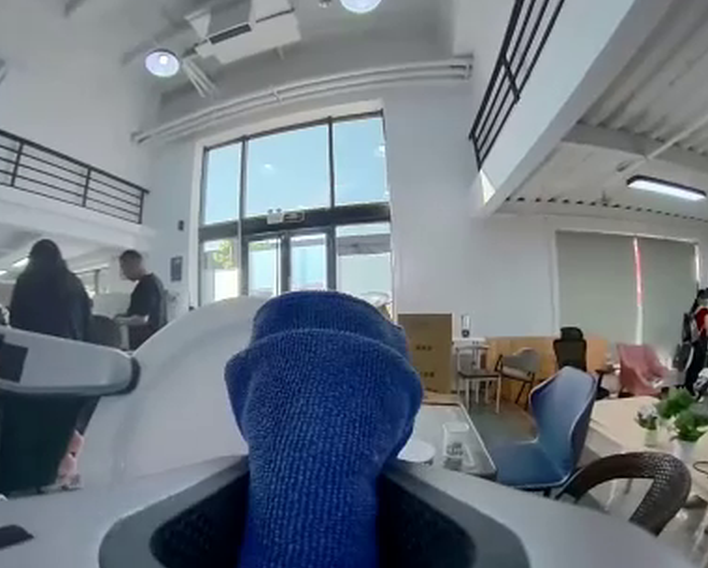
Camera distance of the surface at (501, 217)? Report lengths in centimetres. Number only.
400.6
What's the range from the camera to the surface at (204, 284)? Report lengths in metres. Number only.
4.849
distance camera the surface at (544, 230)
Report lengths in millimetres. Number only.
3894
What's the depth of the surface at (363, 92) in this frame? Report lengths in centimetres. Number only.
447.4
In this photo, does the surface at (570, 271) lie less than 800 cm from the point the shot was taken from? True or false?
True.
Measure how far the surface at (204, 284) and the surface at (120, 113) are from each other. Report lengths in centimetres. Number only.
390.6
